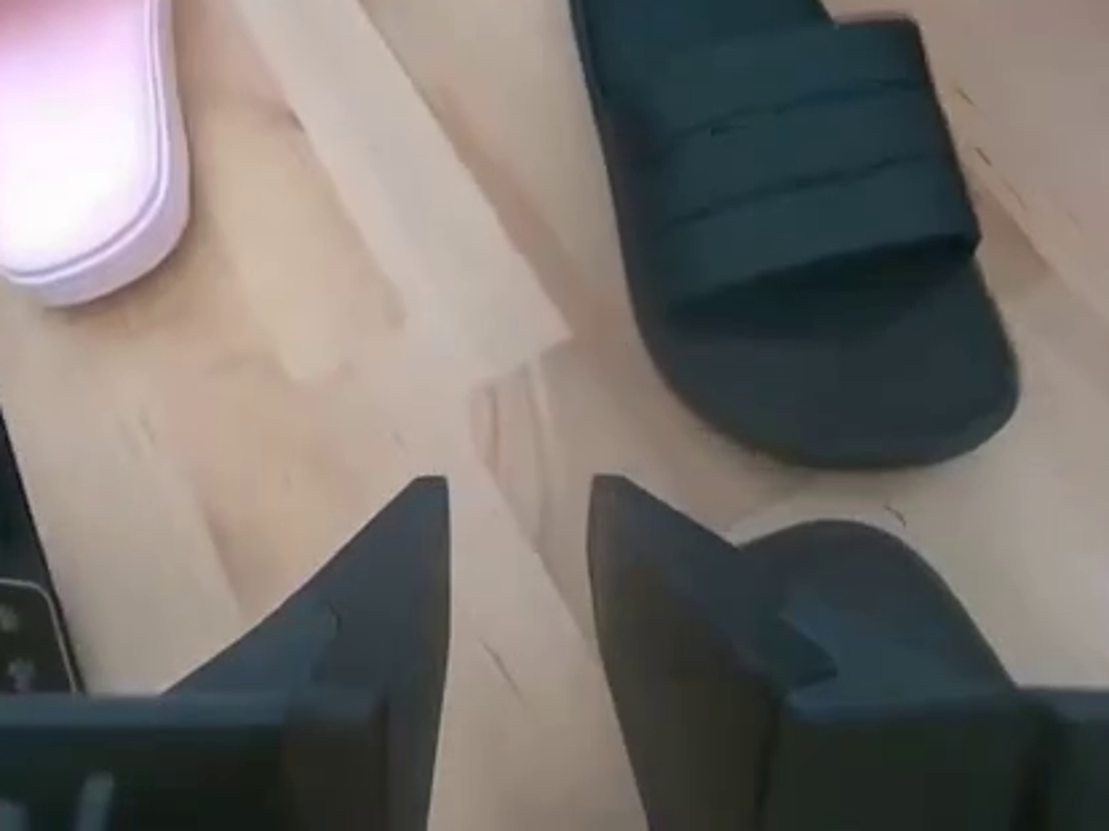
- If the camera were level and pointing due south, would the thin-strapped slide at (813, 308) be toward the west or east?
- west
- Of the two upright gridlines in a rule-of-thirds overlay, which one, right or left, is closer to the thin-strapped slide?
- right
